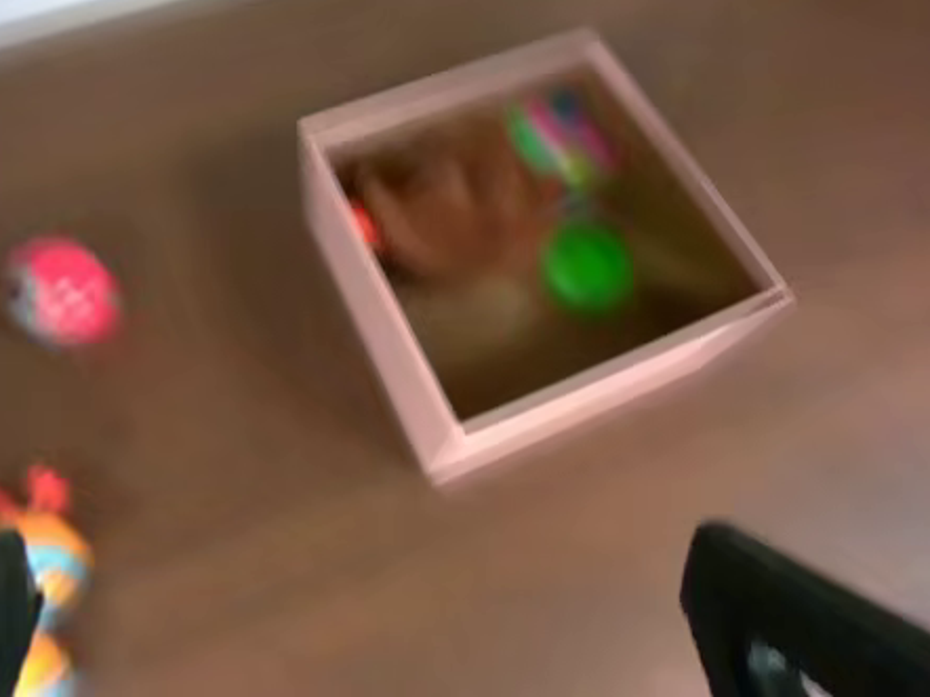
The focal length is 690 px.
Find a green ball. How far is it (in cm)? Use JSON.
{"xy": [585, 257], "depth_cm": 43.9}
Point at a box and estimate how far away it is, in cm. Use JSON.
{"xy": [501, 371], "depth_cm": 42.6}
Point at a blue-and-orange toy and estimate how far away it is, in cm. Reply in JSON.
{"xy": [57, 548], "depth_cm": 34.6}
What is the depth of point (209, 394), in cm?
41.9
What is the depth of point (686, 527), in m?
0.392
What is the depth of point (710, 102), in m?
0.521
